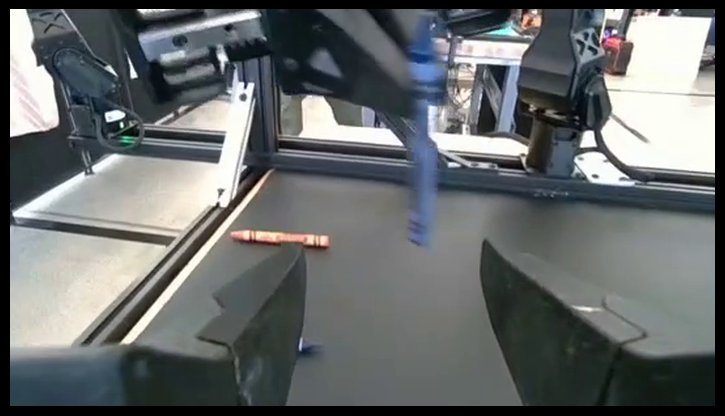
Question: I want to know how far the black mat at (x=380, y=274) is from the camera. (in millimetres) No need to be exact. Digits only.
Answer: 366

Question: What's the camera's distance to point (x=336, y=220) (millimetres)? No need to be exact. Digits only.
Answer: 440

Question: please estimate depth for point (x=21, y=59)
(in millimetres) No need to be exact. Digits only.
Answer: 1786

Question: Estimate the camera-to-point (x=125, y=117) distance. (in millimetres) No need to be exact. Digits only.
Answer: 587

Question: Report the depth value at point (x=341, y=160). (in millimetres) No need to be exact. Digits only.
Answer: 532

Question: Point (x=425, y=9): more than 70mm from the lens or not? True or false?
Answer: true

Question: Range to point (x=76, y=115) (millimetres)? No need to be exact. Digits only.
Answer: 556

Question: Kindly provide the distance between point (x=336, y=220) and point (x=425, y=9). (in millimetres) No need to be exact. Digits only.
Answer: 321

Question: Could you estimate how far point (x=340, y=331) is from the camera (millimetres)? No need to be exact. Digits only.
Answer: 307

